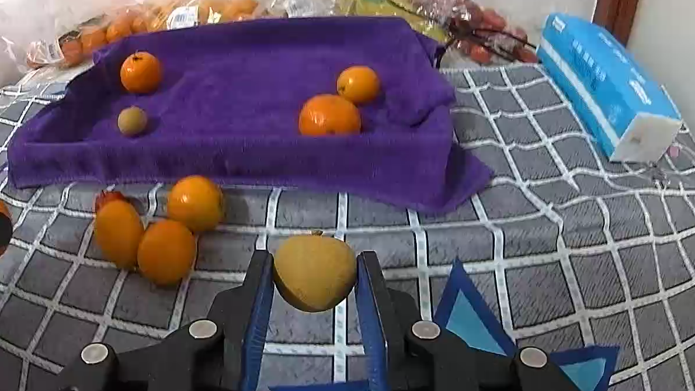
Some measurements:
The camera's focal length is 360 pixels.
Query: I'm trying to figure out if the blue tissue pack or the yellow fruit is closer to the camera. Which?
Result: The yellow fruit sits closer.
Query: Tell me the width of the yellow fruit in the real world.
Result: Close to 25 mm.
